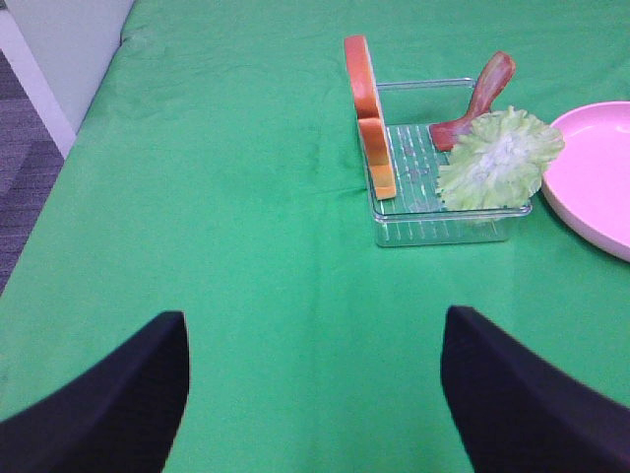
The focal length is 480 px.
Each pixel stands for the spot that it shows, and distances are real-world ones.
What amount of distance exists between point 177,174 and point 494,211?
0.316 m

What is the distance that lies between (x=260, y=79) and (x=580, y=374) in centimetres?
47.4

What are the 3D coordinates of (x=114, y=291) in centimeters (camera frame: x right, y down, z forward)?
(-17.1, 6.6, 42.2)

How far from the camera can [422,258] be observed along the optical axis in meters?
0.432

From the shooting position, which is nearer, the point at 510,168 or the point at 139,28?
the point at 510,168

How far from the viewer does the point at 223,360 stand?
37.7 cm

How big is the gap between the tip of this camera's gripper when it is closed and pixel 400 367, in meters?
0.269

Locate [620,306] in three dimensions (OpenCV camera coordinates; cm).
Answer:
(24.7, 7.4, 39.5)

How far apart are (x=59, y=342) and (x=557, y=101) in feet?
1.864

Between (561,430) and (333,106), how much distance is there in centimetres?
53.6

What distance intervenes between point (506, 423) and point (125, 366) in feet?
0.228

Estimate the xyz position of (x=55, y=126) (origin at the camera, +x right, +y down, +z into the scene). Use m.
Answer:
(-0.295, -0.101, 0.562)

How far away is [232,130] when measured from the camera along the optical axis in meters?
0.559

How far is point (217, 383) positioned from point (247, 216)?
16.5 cm

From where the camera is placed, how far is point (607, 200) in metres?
0.451

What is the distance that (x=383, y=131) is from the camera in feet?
1.364

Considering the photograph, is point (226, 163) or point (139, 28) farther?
point (139, 28)

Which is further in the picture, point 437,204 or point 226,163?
point 226,163

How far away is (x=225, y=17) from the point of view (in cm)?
73.3

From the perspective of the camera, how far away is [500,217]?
403 mm

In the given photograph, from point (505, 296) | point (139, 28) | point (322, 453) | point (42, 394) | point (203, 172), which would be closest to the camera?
point (322, 453)

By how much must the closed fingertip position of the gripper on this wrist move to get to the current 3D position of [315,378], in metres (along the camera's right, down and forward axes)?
(0.002, 0.091, 0.244)

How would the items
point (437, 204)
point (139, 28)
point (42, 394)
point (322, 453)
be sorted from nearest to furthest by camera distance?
point (322, 453)
point (42, 394)
point (437, 204)
point (139, 28)

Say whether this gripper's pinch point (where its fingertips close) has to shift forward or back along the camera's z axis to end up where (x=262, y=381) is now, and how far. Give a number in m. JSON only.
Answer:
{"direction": "forward", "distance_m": 0.244}

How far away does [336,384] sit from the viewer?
0.361 meters

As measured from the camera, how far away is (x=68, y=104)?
56.4 cm

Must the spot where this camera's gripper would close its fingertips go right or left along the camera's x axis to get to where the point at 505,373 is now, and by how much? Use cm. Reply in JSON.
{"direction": "right", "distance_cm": 3.5}
